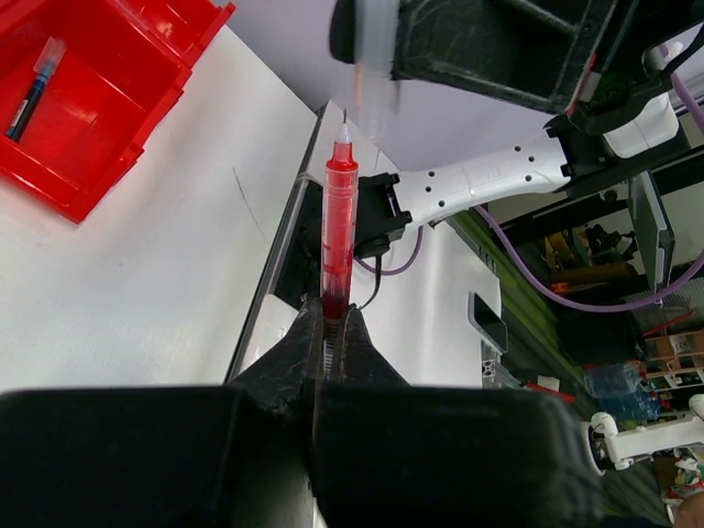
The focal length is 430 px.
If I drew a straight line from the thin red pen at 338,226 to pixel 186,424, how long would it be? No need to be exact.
4 in
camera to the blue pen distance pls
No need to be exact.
15 in
